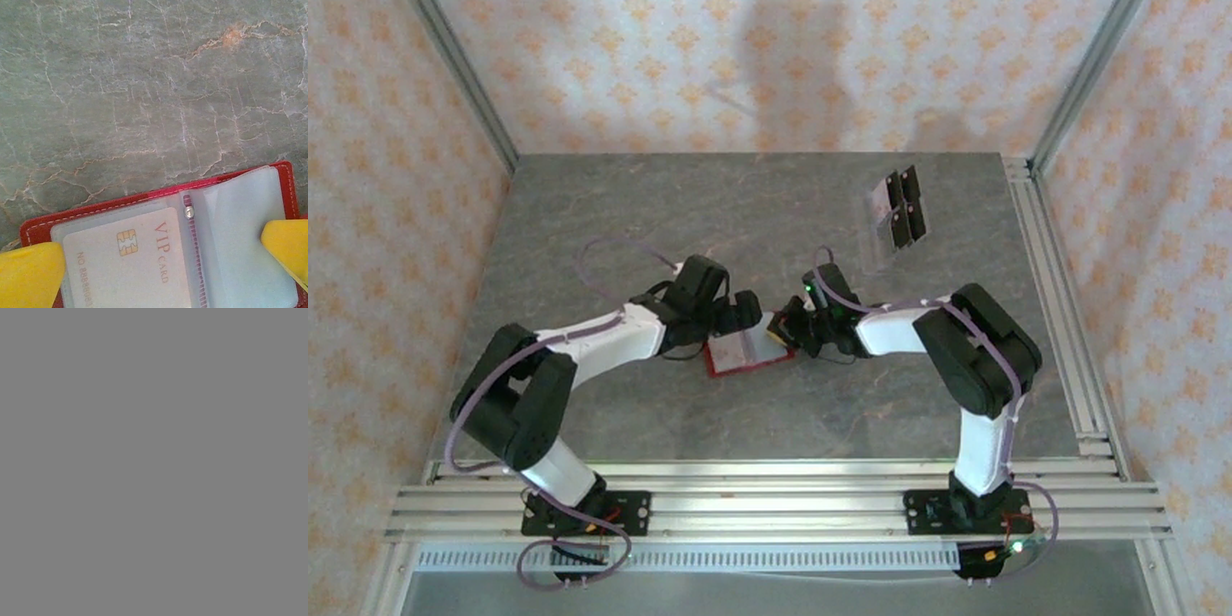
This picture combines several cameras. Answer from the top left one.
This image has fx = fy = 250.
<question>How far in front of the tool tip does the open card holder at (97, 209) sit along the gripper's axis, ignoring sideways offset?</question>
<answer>Roughly 30 mm ahead of the tips.</answer>
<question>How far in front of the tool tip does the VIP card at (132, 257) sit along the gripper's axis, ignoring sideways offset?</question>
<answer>Roughly 24 mm ahead of the tips.</answer>
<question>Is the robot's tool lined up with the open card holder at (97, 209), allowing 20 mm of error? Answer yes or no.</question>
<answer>No</answer>
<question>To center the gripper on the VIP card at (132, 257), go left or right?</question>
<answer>Easy: left.</answer>
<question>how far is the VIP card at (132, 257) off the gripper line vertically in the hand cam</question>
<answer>Go 33 mm down.</answer>
